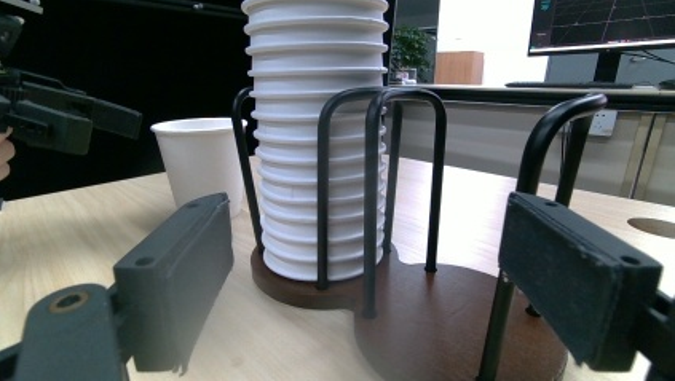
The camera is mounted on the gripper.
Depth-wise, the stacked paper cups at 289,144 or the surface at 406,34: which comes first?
The stacked paper cups at 289,144
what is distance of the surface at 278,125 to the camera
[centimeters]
19.3 centimeters
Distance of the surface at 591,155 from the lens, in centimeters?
123.9 centimeters
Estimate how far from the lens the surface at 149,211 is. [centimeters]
36.8 centimeters
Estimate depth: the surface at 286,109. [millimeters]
188 millimeters
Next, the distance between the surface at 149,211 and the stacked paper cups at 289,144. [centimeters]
25.3 centimeters
